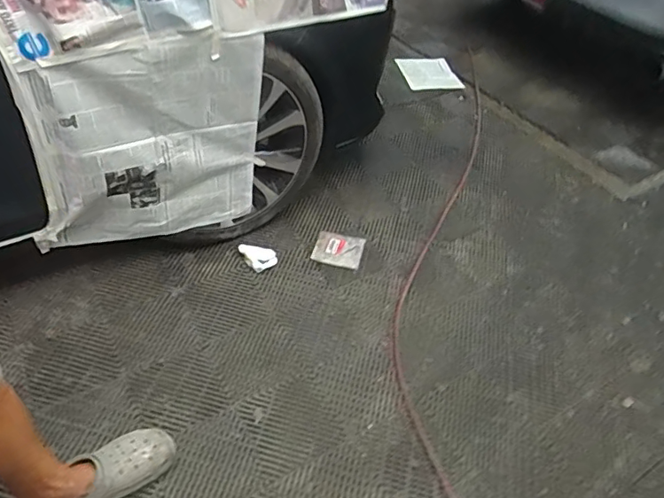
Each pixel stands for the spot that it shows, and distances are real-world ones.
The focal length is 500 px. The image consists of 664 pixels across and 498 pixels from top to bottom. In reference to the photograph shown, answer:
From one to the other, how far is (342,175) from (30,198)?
0.995 m

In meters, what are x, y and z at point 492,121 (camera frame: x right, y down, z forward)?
(0.679, -0.537, 2.088)

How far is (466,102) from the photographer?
2.274 meters

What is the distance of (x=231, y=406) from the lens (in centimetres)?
119.2

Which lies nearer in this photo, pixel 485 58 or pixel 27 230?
pixel 27 230

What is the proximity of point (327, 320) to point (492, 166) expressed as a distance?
1016 mm

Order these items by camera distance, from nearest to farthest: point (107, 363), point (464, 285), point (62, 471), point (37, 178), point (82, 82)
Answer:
point (62, 471), point (82, 82), point (37, 178), point (107, 363), point (464, 285)

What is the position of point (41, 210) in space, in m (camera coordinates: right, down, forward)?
(-0.683, -0.090, 1.177)

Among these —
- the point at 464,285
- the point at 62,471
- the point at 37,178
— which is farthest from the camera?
the point at 464,285

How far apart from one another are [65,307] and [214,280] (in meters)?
0.394

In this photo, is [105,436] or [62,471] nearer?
[62,471]

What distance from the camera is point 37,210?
1.170 metres

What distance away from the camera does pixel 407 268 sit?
1.545m

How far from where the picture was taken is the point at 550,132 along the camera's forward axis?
2130 mm

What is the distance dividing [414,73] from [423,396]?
164.8 cm

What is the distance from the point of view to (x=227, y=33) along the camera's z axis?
1.112 metres

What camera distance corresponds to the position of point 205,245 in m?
1.521

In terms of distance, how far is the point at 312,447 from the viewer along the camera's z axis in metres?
1.133

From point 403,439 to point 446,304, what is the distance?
44.7 centimetres

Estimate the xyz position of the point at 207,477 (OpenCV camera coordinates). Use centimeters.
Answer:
(-26.8, 49.4, 107.8)

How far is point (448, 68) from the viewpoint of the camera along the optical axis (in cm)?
240.7

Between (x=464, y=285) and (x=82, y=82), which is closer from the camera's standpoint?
(x=82, y=82)

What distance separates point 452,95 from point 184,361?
1.719 meters
